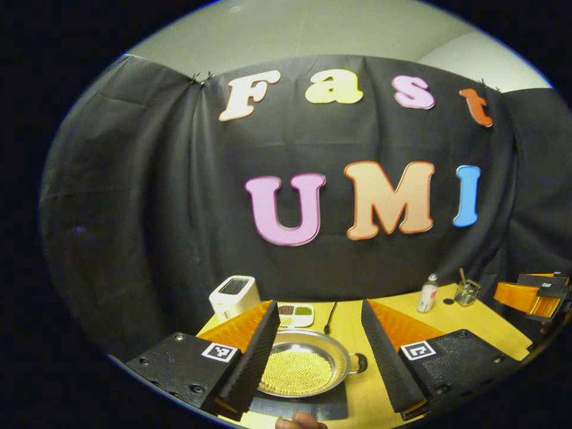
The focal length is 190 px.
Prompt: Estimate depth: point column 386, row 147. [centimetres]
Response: 54.8 cm

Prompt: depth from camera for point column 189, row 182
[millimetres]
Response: 752 mm

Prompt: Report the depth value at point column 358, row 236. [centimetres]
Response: 62.3 cm

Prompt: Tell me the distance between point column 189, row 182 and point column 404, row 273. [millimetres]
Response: 1007 mm

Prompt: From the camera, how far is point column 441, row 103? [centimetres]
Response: 45.0 cm

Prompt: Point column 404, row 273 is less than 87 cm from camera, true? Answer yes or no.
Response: yes

